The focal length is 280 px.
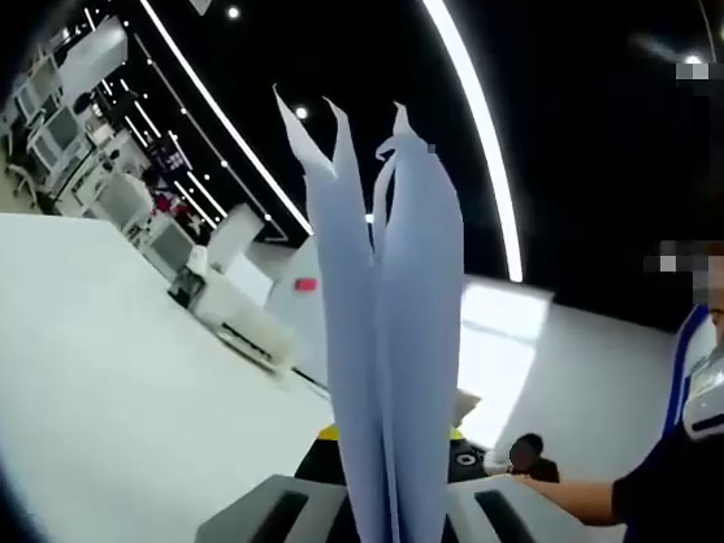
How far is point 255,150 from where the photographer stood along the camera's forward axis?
3.676 meters

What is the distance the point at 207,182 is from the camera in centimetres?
505.1

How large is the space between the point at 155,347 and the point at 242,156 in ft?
16.984

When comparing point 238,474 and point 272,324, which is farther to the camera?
point 272,324

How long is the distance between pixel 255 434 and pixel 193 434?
0.378 feet

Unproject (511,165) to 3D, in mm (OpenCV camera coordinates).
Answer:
(1323, -980, 2077)

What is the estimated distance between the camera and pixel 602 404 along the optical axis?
59.78 inches

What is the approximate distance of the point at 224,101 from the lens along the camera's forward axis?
126.72 inches

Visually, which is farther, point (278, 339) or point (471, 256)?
point (471, 256)

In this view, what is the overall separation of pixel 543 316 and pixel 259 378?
9.549ft

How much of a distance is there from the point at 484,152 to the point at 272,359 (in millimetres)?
1812

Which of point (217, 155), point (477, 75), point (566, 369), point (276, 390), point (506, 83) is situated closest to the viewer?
point (276, 390)

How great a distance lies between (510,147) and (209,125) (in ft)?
15.947

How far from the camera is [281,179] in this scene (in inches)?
167.49

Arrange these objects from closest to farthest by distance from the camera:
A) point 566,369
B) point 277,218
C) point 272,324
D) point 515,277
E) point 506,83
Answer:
point 272,324 < point 506,83 < point 566,369 < point 515,277 < point 277,218

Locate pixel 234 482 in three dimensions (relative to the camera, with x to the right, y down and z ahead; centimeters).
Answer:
(-10.2, 15.7, 14.5)

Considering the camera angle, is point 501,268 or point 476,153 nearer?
point 476,153

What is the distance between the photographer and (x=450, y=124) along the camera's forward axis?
215.0cm

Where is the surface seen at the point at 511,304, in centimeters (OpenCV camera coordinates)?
(169.5, 36.4, 277.4)

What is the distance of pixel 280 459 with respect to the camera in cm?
24.4

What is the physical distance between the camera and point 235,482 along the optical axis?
14.7 centimetres

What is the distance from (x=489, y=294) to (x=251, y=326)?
9.492 feet

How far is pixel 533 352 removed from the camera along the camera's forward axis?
2.273m
